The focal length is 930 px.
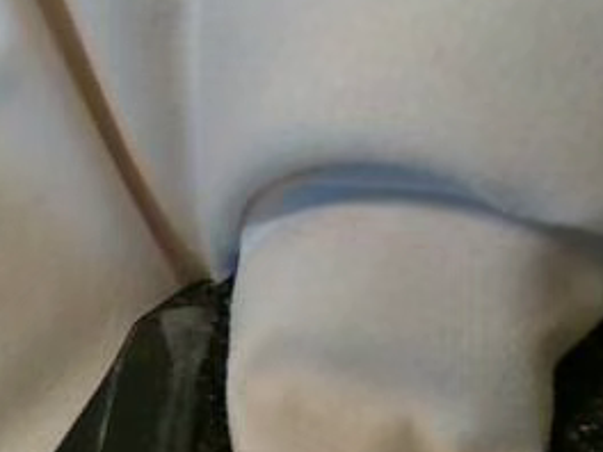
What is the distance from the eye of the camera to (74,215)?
107 mm

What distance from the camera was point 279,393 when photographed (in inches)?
2.83

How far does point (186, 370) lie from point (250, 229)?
14 millimetres

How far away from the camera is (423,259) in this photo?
0.069 metres

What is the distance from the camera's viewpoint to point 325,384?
7.1cm

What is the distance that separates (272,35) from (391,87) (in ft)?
0.045

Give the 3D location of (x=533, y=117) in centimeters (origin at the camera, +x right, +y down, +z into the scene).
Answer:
(1.6, -0.8, 6.4)

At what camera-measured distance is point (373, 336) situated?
0.070m

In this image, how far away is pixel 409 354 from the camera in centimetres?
7.0

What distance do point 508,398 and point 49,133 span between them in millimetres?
63

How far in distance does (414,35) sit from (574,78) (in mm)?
11

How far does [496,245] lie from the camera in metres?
0.069

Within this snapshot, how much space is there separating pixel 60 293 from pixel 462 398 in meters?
0.054

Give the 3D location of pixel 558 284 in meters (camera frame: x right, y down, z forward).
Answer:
(0.019, 0.004, 0.070)

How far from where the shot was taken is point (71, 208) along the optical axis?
0.350 feet

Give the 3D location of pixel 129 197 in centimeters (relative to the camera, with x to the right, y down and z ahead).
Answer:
(-2.0, -0.3, 10.6)

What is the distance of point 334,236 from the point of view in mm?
73
